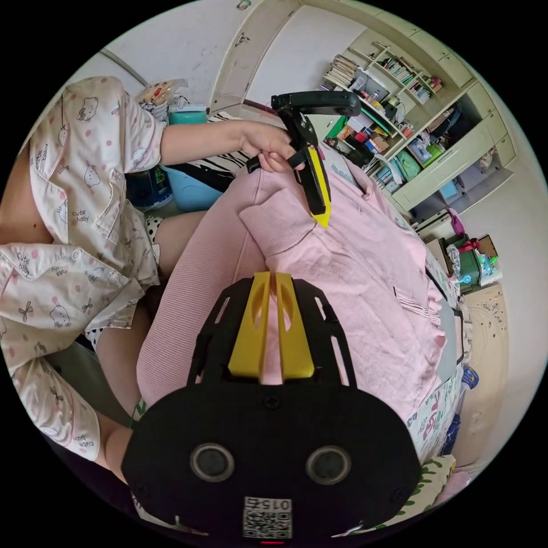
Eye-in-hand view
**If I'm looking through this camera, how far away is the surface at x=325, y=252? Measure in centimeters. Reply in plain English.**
I'd estimate 27.8 cm.

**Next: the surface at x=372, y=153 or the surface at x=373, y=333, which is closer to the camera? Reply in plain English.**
That would be the surface at x=373, y=333.

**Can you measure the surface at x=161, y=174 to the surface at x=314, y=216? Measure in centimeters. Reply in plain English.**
I'd say 77.5 cm.

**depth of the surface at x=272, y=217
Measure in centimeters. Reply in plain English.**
Somewhere near 24.9 cm.

